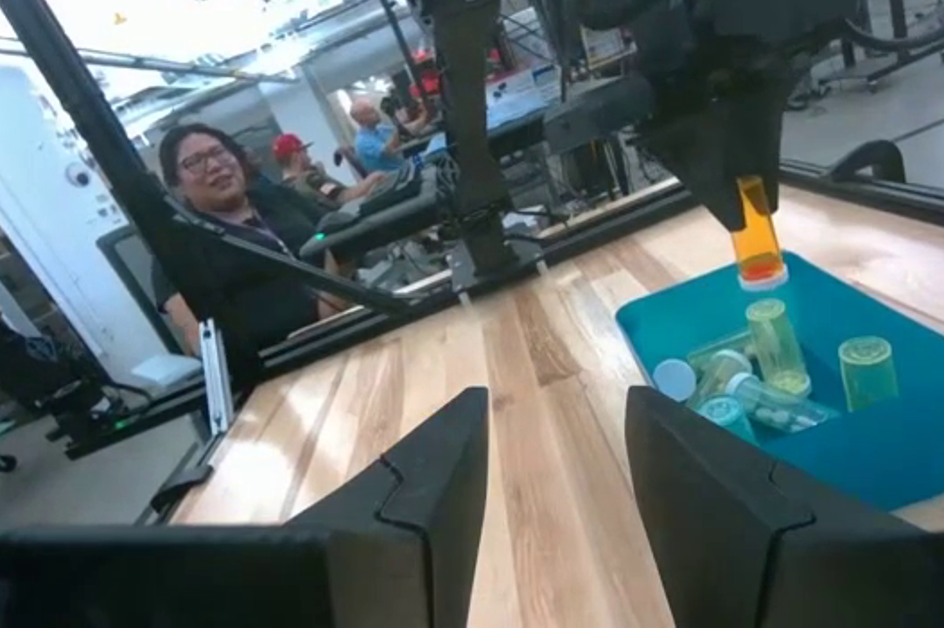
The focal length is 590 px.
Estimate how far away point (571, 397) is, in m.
0.46
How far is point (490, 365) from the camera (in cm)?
56.4
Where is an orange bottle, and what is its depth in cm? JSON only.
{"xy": [754, 241], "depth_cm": 32.2}
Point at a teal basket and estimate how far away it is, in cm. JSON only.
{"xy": [885, 451], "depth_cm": 25.3}
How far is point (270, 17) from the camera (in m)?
3.69
